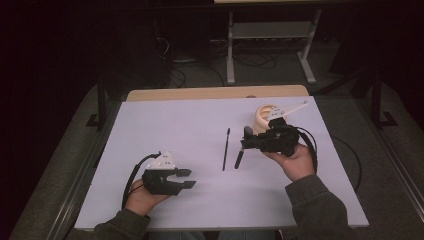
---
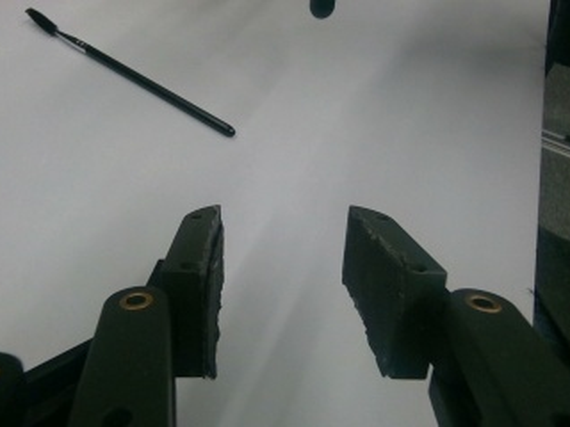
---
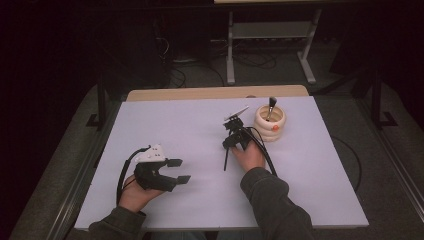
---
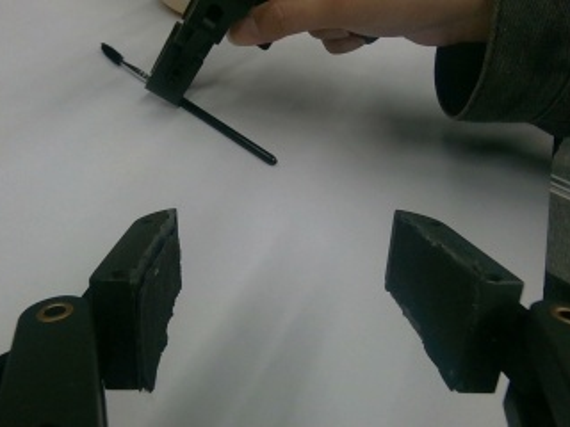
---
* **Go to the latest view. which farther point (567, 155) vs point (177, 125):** Point (567, 155)
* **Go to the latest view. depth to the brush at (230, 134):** 0.253 metres
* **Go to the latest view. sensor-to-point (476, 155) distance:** 0.296 metres
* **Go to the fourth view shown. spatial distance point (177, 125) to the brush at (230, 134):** 0.037 metres
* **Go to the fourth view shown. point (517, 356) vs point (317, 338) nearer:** Point (517, 356)
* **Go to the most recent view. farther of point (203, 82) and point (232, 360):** Point (203, 82)
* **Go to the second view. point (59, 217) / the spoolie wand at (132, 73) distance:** 0.105 metres
